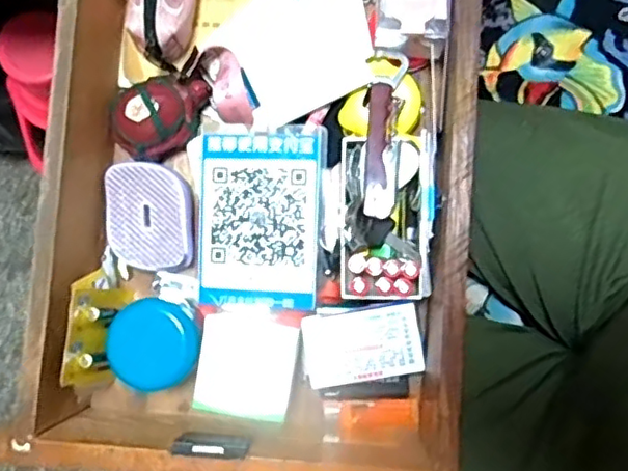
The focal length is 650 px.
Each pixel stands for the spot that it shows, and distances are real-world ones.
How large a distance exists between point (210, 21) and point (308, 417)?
1.111ft

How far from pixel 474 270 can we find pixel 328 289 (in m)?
0.20

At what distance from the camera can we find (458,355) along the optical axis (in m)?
0.42

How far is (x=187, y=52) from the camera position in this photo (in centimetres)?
53.4

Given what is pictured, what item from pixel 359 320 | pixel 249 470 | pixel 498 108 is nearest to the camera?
pixel 249 470

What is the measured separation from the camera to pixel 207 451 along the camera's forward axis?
0.44 m

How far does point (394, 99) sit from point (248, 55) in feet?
0.42

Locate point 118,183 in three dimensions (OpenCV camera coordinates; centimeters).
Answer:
(-15.6, -4.2, 51.7)

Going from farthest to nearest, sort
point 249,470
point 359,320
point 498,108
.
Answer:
point 498,108
point 359,320
point 249,470

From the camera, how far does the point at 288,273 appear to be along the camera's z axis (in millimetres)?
512

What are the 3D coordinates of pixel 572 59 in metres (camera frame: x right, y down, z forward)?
(0.260, -0.177, 0.650)

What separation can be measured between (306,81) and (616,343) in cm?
30.5

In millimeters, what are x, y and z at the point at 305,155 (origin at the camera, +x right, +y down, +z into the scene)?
(-7, -63, 506)

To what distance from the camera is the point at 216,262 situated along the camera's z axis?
52.1 centimetres

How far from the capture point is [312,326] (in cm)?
50.4

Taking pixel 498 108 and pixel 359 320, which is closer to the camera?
pixel 359 320

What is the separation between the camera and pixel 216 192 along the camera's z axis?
51.9 cm

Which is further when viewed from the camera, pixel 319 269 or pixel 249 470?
pixel 319 269

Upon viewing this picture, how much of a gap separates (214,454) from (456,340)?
179 mm

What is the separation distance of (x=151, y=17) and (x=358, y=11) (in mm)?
161

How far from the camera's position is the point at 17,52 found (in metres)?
0.78

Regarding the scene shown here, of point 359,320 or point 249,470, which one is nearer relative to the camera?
point 249,470

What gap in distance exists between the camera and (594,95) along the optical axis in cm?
65.0
